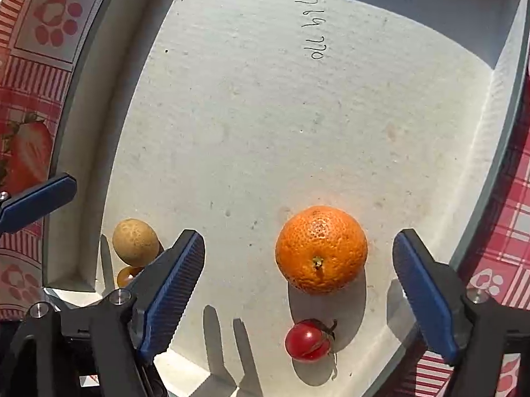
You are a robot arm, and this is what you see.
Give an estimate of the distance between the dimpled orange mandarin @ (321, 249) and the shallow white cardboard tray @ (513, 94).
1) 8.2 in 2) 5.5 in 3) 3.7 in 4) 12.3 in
3) 3.7 in
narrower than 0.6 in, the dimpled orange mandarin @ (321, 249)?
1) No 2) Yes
1) No
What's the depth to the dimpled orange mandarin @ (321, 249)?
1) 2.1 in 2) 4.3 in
2) 4.3 in
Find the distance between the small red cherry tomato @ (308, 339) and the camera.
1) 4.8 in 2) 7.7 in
1) 4.8 in
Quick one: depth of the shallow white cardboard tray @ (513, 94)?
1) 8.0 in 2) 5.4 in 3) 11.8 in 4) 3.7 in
4) 3.7 in
